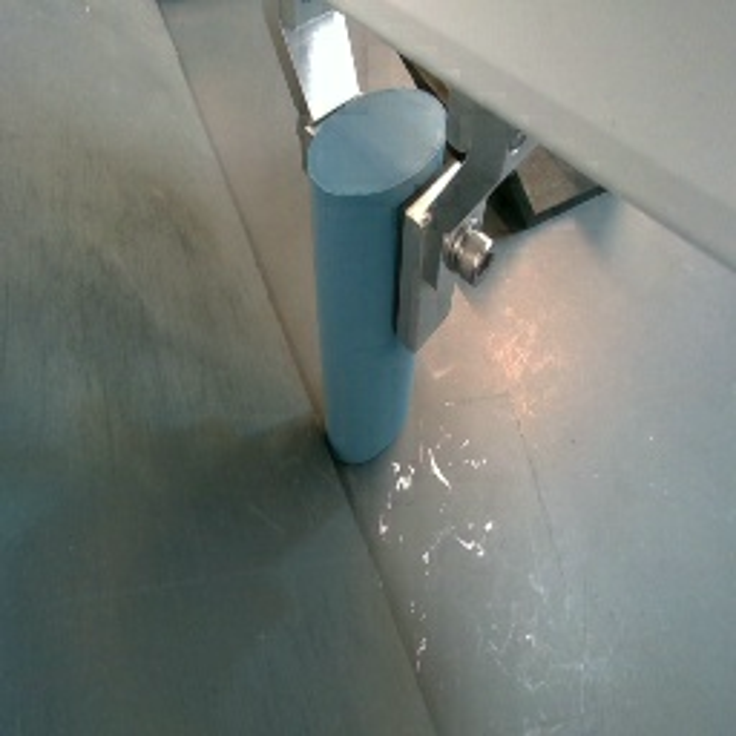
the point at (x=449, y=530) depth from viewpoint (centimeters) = 17.2
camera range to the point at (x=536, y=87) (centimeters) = 6.8
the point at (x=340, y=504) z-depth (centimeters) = 16.0
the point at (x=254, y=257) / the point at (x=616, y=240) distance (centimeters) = 19.8
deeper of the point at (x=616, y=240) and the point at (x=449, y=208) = point at (x=616, y=240)
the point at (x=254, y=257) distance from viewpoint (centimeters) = 23.5
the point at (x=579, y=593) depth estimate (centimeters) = 16.2
